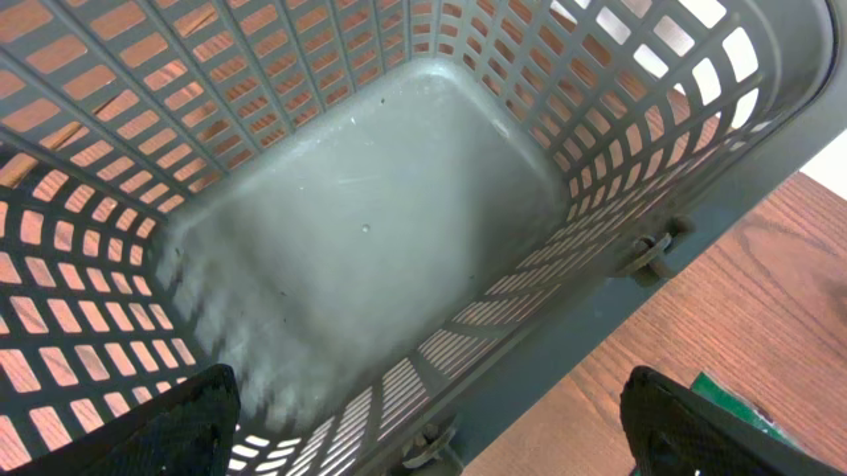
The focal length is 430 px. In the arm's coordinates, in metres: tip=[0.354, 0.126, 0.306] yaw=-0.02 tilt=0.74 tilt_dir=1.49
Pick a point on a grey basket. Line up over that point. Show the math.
Grey basket: at (399, 198)
Where the gripper would land: (404, 371)
Gap right in the image ~ -0.009 m
Gap up in the image ~ 0.157 m
Image right, in the arm's axes = (cos(yaw), sin(yaw)) = (cos(-0.02), sin(-0.02)) = (1.000, -0.020)
Image up, in the arm's axes = (-sin(yaw), cos(yaw)) = (0.020, 1.000)
Move = gap right * image right + gap up * image up = -0.009 * (1.000, -0.020) + 0.157 * (0.020, 1.000) = (-0.006, 0.157) m
New position = tip + move = (0.354, 0.126) + (-0.006, 0.157) = (0.348, 0.283) m
Length of the move = sqrt((-0.006)**2 + 0.157**2) = 0.157 m
Lined up before moving (within 0.02 m)? 0.157 >= 0.02, so no
